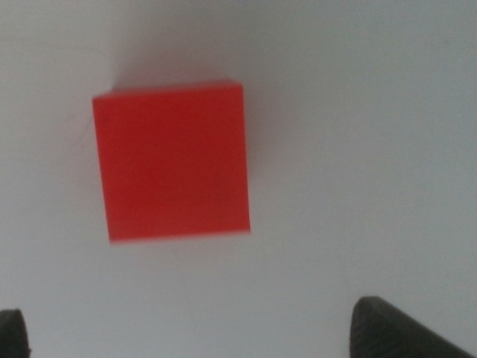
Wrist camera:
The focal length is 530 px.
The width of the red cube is 4.8 cm.
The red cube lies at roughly 17.2 cm from the camera.
